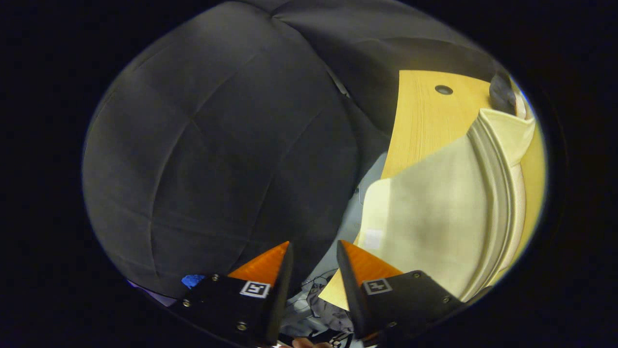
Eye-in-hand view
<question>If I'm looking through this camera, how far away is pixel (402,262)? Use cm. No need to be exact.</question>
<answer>about 19 cm</answer>
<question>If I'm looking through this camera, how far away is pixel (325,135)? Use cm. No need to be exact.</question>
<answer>about 64 cm</answer>
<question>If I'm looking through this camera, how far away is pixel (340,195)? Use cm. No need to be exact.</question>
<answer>about 73 cm</answer>
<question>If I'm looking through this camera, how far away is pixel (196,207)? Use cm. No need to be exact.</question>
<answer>about 38 cm</answer>
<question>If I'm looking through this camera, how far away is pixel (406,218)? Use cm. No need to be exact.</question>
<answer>about 22 cm</answer>
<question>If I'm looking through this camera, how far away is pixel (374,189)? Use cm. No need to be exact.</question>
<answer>about 28 cm</answer>
